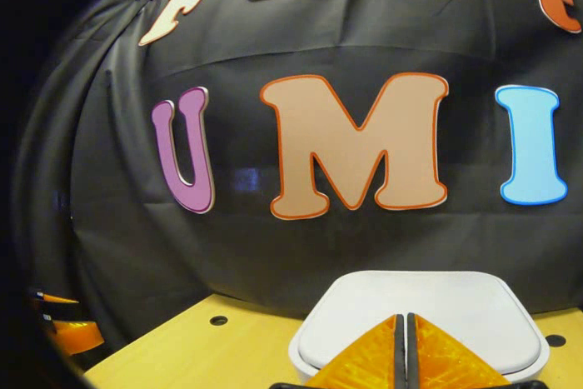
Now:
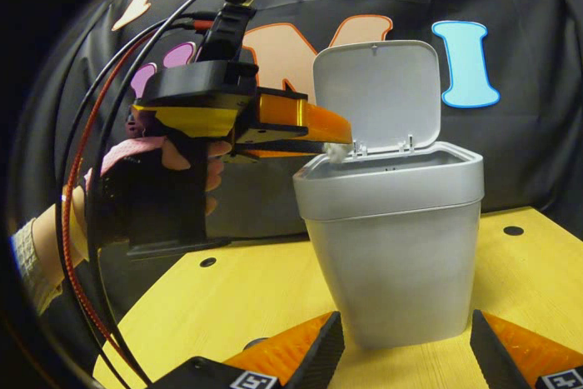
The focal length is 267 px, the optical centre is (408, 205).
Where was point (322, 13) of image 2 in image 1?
[363, 66]
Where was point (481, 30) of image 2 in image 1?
[552, 99]
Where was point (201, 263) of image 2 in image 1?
[212, 319]
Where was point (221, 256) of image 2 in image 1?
[234, 316]
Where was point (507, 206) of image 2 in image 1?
[553, 309]
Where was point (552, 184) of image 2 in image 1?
out of view
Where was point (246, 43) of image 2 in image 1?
[269, 98]
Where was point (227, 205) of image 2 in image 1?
[245, 270]
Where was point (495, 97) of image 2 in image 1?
[561, 191]
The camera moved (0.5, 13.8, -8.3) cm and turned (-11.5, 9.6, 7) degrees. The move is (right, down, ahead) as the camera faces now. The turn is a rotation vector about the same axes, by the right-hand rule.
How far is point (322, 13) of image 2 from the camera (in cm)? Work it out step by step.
Match in image 1: (363, 66)
Lens distortion: too large to triangulate
Depth by eye ≈ 43.0 cm
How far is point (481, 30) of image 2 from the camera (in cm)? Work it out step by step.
Match in image 1: (552, 99)
Lens distortion: too large to triangulate
Depth by eye ≈ 55.3 cm
